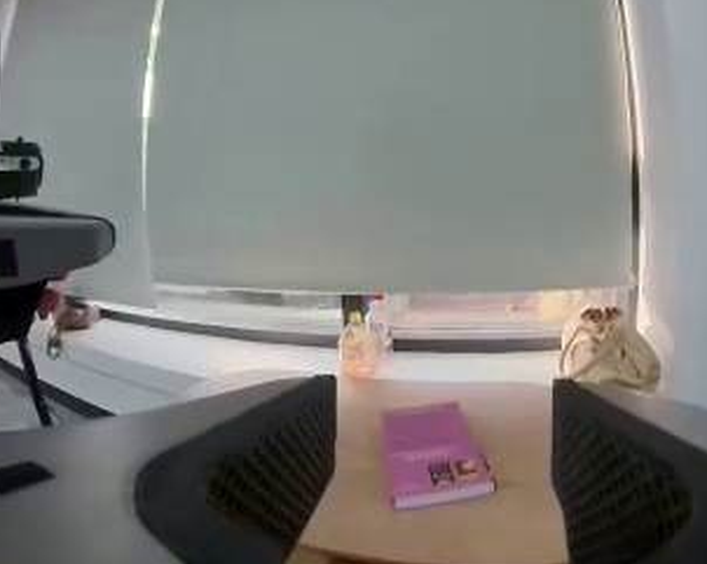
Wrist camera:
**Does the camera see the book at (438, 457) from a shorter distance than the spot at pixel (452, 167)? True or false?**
True

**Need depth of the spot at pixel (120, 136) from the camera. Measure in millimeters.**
1335

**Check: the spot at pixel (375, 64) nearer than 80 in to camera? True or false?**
True

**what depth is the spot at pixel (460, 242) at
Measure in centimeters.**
100.0

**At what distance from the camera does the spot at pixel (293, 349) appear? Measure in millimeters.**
1314

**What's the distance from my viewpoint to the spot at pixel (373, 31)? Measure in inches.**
36.6

